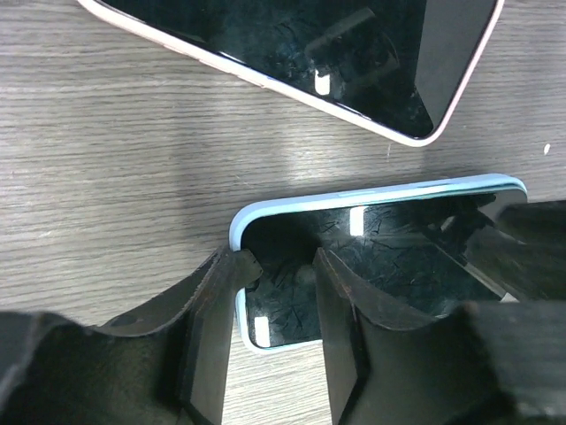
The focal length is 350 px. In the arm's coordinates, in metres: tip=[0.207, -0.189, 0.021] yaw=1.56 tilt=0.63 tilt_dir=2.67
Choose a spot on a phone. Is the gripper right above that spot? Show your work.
Phone: at (386, 65)
Going straight down, the gripper lands at: (276, 256)
Offset right in the picture ≈ 0.044 m
Offset up in the picture ≈ 0.076 m
Picture right, in the arm's axes = (cos(yaw), sin(yaw)) = (cos(1.56), sin(1.56)) = (0.011, 1.000)
Picture up, in the arm's axes = (-sin(yaw), cos(yaw)) = (-1.000, 0.011)
Move = offset right * picture right + offset up * picture up = 0.044 * (0.011, 1.000) + 0.076 * (-1.000, 0.011) = (-0.076, 0.045) m
New position = tip + move = (0.207, -0.189) + (-0.076, 0.045) = (0.131, -0.144) m
Distance to move = sqrt((-0.076)^2 + 0.045^2) = 0.088 m
Lined up (within 0.02 m)? 0.088 >= 0.02, so no
